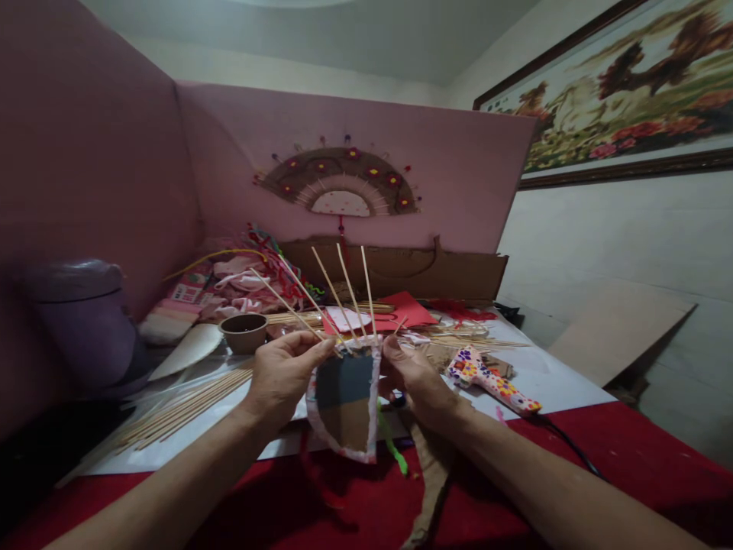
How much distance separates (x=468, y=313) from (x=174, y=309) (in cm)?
62.2

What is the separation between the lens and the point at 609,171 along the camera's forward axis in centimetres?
113.4

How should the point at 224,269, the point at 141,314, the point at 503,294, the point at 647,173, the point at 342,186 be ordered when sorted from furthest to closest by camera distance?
the point at 503,294, the point at 647,173, the point at 342,186, the point at 224,269, the point at 141,314

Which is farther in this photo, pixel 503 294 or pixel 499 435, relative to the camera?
pixel 503 294

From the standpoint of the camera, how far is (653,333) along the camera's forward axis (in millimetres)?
1077

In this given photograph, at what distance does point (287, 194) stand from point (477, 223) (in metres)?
0.490

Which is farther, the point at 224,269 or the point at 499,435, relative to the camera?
the point at 224,269

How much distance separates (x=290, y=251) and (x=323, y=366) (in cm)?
44.1

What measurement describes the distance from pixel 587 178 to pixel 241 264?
1671 mm

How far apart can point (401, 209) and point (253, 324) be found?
0.476 meters

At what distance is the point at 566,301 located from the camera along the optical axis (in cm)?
138.2

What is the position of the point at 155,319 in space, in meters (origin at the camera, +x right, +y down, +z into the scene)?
(-0.345, 0.096, 0.380)

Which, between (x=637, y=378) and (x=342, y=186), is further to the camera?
(x=637, y=378)

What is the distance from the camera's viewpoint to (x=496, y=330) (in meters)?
0.534

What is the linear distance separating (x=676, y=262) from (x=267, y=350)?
5.196ft

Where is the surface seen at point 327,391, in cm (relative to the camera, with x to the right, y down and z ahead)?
(-4.2, 16.4, 25.0)

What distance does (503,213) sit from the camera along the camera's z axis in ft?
2.120

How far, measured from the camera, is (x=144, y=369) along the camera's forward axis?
0.316m

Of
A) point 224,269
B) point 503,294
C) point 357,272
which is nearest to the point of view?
point 224,269

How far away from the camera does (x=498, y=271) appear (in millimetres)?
709

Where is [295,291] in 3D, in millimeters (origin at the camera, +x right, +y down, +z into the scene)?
(-158, 49, 528)

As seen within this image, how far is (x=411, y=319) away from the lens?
1.638ft

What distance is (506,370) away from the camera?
15.01 inches
